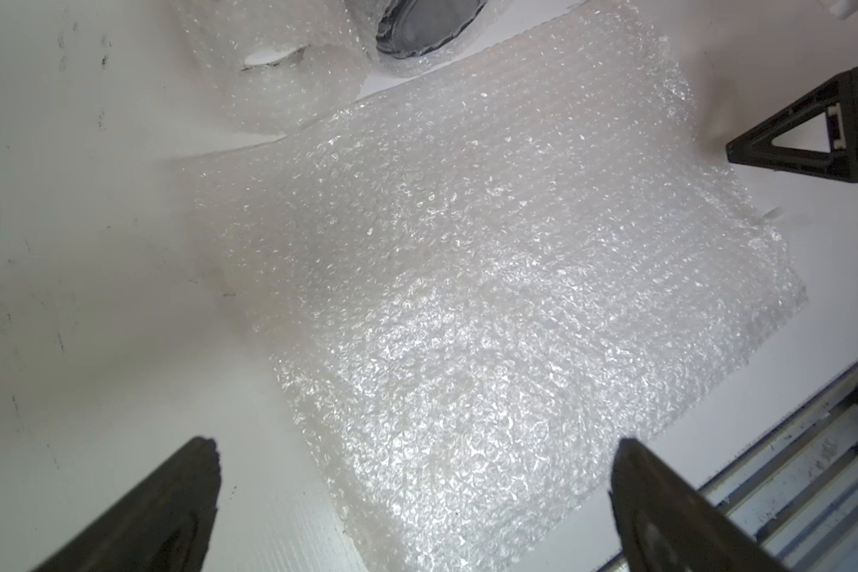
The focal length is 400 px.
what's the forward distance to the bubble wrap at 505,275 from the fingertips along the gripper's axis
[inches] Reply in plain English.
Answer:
The gripper's remaining advance to be level with the bubble wrap at 505,275 is 7.1 inches.
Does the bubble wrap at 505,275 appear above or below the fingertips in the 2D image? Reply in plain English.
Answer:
The bubble wrap at 505,275 appears above the fingertips in the 2D image.
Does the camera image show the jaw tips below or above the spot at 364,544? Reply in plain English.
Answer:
The jaw tips appear above the spot at 364,544 in the camera image.
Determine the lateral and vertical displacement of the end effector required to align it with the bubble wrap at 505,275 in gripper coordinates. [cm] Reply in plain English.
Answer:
To center the bubble wrap at 505,275 on the tool axis, the gripper moves 6.6 centimetres right and 6.8 centimetres down.
